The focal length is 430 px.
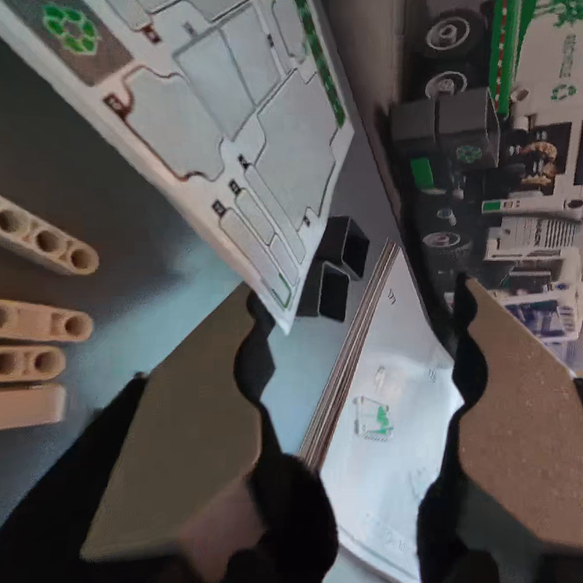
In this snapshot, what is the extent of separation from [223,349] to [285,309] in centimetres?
3.5

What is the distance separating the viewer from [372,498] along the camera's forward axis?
0.817 ft

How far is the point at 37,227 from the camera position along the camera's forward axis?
11.0 cm

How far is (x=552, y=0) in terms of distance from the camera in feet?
0.565

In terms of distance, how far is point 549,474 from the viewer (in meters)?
0.063

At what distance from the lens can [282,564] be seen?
0.172 meters

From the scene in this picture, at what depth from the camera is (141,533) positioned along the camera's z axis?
6.5cm

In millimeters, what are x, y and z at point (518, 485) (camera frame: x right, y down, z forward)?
(37, 31, 62)

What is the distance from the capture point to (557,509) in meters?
0.058

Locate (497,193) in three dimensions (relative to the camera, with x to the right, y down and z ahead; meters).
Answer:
(0.122, -0.058, 0.243)

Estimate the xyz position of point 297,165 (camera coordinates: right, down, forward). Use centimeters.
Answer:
(0.4, -4.6, 16.7)

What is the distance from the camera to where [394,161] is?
26.1 cm

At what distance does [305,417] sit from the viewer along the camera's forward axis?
0.673ft
